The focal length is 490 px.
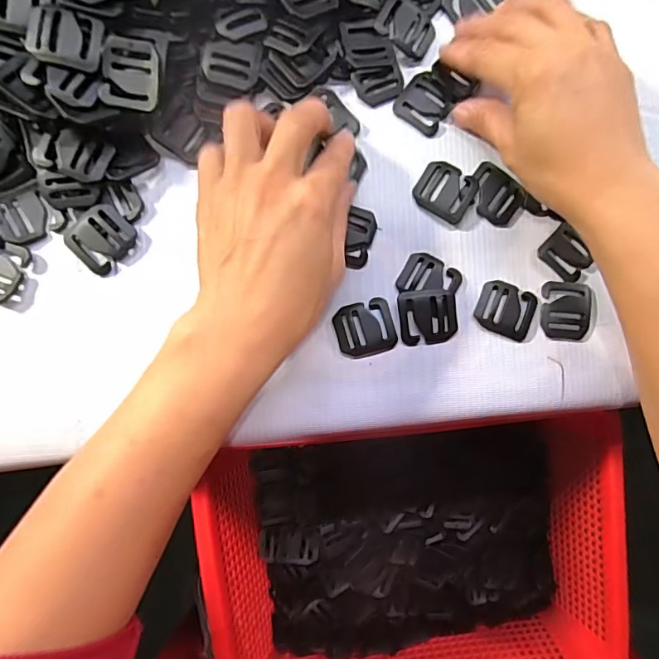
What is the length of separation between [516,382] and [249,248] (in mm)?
172

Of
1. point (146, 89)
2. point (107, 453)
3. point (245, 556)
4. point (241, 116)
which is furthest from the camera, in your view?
point (245, 556)

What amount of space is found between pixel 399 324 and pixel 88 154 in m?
0.20

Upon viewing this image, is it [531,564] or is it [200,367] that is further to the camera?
[531,564]

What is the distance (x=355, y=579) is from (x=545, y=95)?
361mm

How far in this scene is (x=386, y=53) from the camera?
0.32 m

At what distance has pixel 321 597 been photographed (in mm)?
391

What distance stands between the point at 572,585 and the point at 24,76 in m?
0.51

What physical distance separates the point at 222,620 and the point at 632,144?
37.9 centimetres

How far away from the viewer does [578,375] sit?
0.932 feet

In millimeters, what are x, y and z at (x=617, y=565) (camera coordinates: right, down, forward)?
(218, 179, 326)

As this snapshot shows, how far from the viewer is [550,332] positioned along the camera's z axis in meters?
0.29

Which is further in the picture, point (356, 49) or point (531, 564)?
point (531, 564)

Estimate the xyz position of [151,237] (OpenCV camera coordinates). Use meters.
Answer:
(-0.102, -0.051, 0.318)

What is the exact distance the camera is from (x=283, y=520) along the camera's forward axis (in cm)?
40.0

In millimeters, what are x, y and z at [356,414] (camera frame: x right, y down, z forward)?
(17, 53, 292)

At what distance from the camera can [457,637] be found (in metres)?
0.39

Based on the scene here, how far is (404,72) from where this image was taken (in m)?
0.33

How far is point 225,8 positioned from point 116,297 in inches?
6.94

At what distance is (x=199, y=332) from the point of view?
242mm

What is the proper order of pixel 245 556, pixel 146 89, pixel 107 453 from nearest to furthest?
pixel 107 453 < pixel 146 89 < pixel 245 556

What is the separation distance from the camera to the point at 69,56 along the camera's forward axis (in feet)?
0.98

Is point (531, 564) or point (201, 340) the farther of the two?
point (531, 564)
